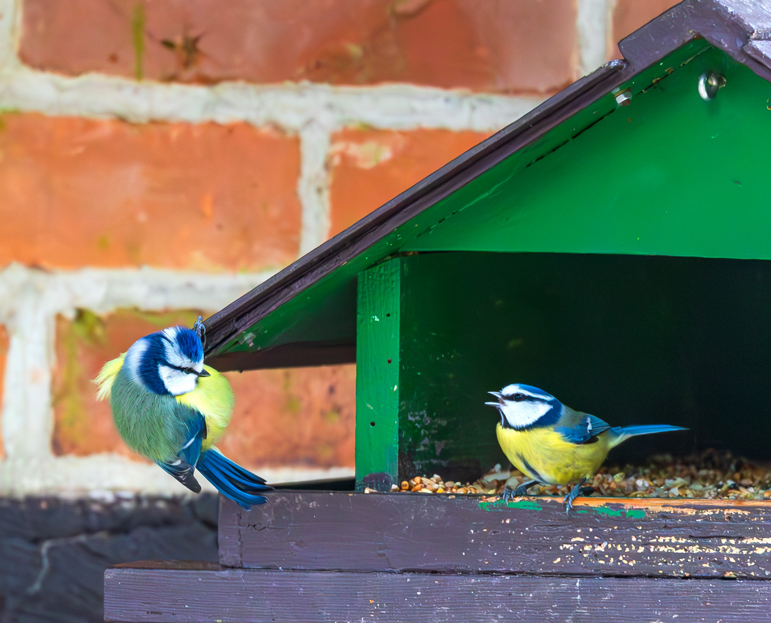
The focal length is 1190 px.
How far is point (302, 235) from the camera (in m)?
0.540
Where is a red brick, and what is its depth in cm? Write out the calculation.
Pixel: (258, 412)
Edge pixels: (55, 372), (353, 426)
Span in the image = sqrt((353 - 55)^2 + (426 - 372)^2) = 303 px
Physical span: about 13.8 cm
Depth = focal length * physical span / span in the image = 1190 * 13.8 / 303 = 54.2 cm
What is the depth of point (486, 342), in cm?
42.7
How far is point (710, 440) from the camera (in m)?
0.485
